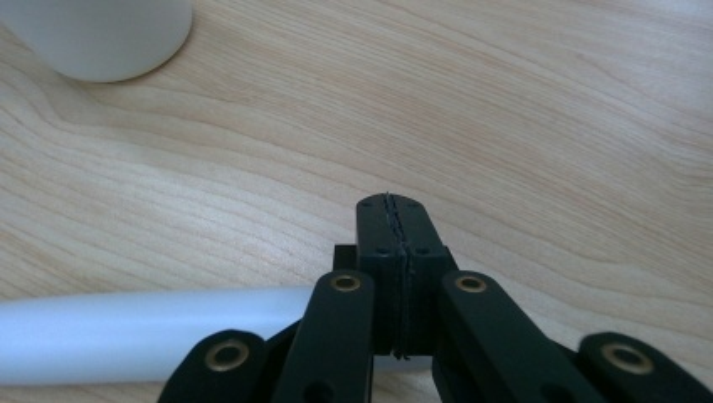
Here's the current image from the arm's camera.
Of the surface at column 441, row 360 and the surface at column 180, row 230, the one in front from the camera's view is the surface at column 441, row 360.
Straight-line distance, the surface at column 296, row 31 to the surface at column 390, row 210: 4.8 in.
Depth comparison of the surface at column 631, row 126 and the surface at column 390, row 210: the farther is the surface at column 631, row 126.
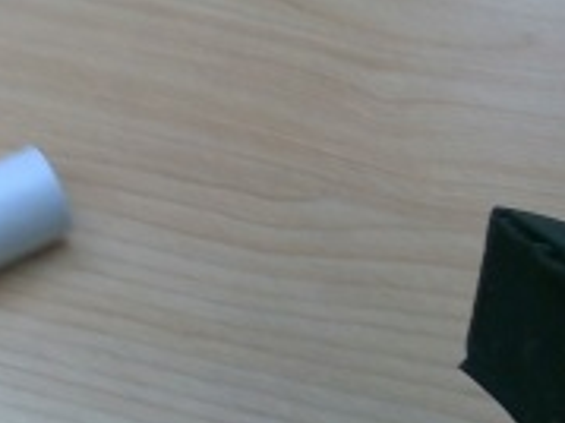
Straight-line distance, the surface at column 437, row 333 to the surface at column 178, row 380: 2.6 in.
Depth comparison of the surface at column 178, row 380 and the surface at column 115, row 206: the farther is the surface at column 115, row 206.
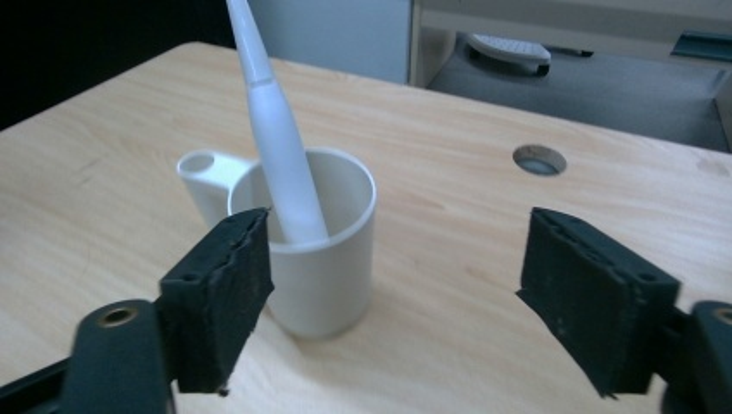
Straight-line distance, the surface at column 387, row 199 to the surface at column 223, row 37: 59.9 in.
Depth comparison of the surface at column 223, row 37 and the surface at column 387, row 199: the farther is the surface at column 223, row 37.
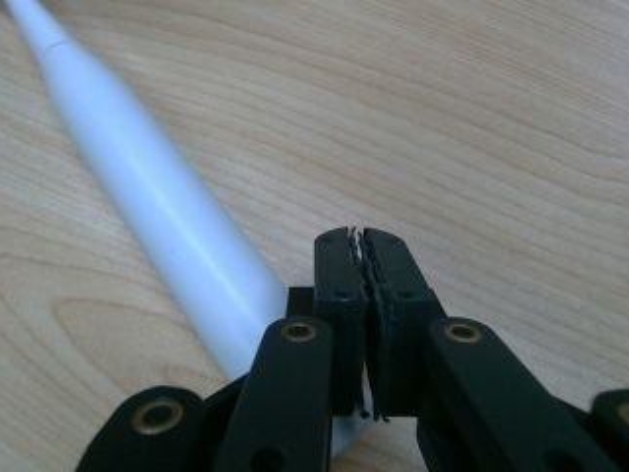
Straight-line distance, the surface at column 26, row 172 to the surface at column 417, row 370: 5.5 in.
Depth comparison of the surface at column 199, row 69 and the surface at column 417, row 370: the farther is the surface at column 199, row 69.
